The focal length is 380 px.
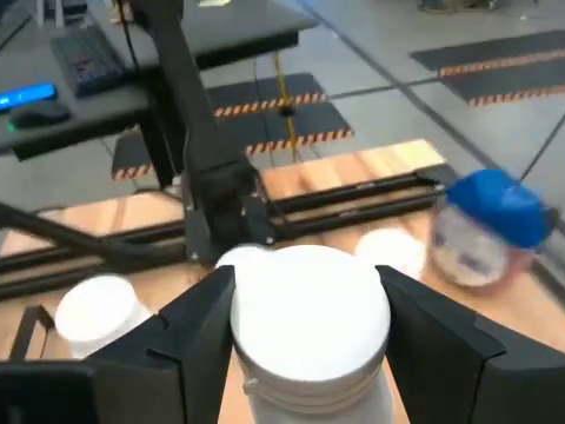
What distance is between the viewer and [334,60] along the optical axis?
10.794 feet

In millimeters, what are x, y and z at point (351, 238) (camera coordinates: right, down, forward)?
(101, 39, 562)

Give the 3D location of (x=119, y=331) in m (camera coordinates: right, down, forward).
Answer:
(-0.089, 0.065, 0.204)

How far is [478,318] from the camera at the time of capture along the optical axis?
2.87 inches

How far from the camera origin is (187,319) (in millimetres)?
71

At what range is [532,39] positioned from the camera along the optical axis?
340.0 cm

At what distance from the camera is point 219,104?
2.741 meters

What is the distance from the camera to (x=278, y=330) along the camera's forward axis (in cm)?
8.7

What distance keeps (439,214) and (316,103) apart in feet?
8.280

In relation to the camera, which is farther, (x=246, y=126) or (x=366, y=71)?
(x=366, y=71)

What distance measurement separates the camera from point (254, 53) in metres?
0.881

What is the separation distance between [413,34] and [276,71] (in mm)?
1501

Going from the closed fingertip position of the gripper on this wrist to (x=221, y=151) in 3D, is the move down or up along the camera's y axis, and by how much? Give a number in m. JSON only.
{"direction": "up", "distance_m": 0.095}

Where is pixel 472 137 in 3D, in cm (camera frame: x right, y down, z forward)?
(113.8, -44.7, 230.8)

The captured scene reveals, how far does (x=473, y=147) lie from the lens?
223.5 cm

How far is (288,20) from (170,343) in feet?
3.179

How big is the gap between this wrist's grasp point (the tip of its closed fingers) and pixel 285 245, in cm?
44.9

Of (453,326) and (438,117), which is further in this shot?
(438,117)

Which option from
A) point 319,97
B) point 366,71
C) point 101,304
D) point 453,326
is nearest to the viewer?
point 453,326

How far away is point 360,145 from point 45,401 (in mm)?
2356

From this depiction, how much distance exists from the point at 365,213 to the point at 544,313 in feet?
0.987

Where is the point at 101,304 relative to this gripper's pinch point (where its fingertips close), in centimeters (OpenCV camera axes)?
(-11.1, 3.4, 10.5)

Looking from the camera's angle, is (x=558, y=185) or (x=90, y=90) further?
(x=558, y=185)

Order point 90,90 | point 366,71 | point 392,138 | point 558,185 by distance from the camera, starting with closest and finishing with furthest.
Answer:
point 90,90 → point 558,185 → point 392,138 → point 366,71

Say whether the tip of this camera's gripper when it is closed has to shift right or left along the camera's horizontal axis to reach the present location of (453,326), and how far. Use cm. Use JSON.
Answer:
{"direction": "right", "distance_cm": 2.3}

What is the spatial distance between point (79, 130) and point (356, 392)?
0.815m

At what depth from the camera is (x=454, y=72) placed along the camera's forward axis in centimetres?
300.6
